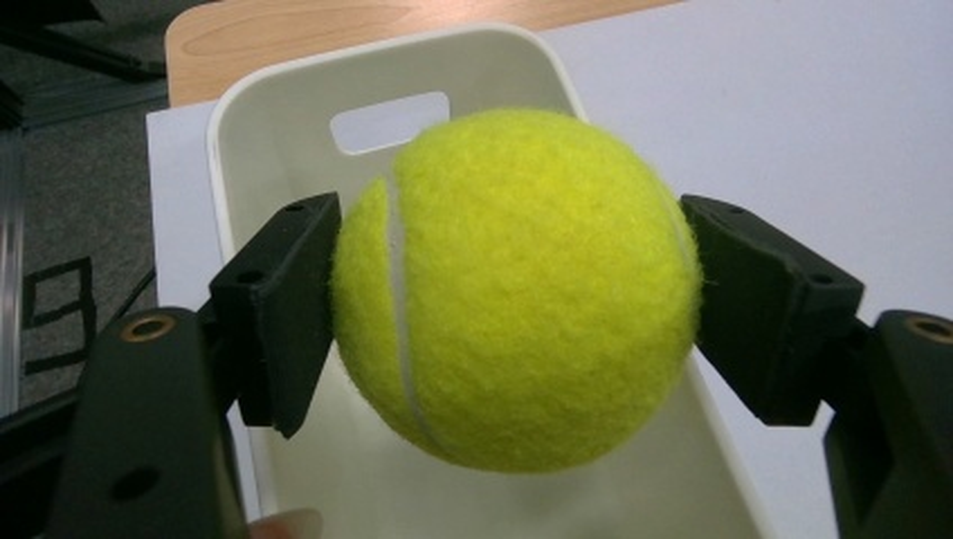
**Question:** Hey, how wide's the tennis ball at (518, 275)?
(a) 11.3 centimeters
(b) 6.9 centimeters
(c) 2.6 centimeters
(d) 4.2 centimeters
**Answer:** b

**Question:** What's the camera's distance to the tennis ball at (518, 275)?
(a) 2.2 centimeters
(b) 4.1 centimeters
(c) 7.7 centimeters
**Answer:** c

